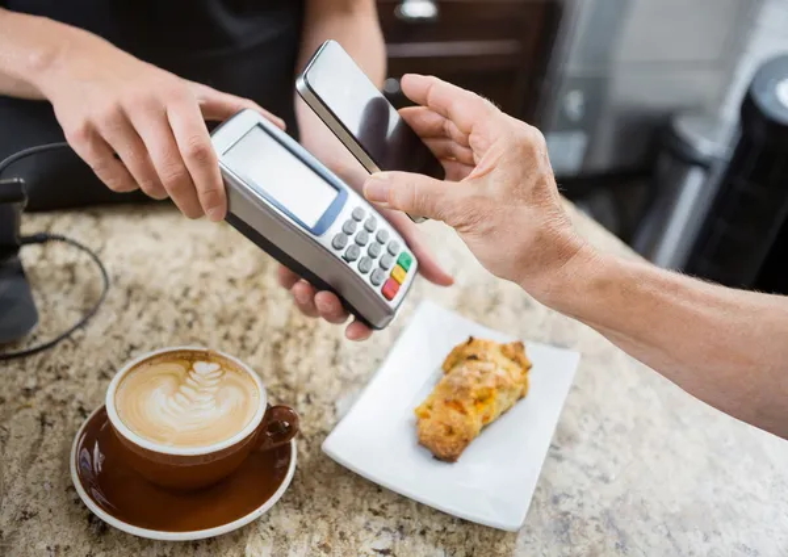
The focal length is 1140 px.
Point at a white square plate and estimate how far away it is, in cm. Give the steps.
Position in the image: (486, 457)
Edge pixels: (344, 418), (552, 436)
Size in pixels = sqrt((552 - 344)^2 + (436 - 418)^2) = 209 px
True size: about 14.0 cm
Depth = focal length * true size / size in pixels = 1140 * 14.0 / 209 = 76.4 cm
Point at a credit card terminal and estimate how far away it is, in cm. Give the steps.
Position in the image: (311, 220)
Edge pixels: (217, 128), (398, 304)
Size in pixels = sqrt((398 - 217)^2 + (304 - 128)^2) = 252 px
True size: about 17.6 cm
Depth = focal length * true size / size in pixels = 1140 * 17.6 / 252 = 79.6 cm
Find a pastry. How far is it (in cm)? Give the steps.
Position in the image: (472, 394)
Edge pixels: (427, 447), (518, 342)
Size in pixels = sqrt((518 - 427)^2 + (447 - 342)^2) = 139 px
True size: about 9.4 cm
Depth = focal length * true size / size in pixels = 1140 * 9.4 / 139 = 77.1 cm
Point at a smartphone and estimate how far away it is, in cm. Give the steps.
Position in the image: (363, 116)
Edge pixels: (310, 59), (423, 220)
Size in pixels = sqrt((423 - 310)^2 + (220 - 59)^2) = 197 px
True size: about 13.3 cm
Depth = focal length * true size / size in pixels = 1140 * 13.3 / 197 = 77.0 cm
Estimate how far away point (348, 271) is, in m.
0.793
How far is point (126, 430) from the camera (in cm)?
67.1
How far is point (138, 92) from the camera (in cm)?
73.0
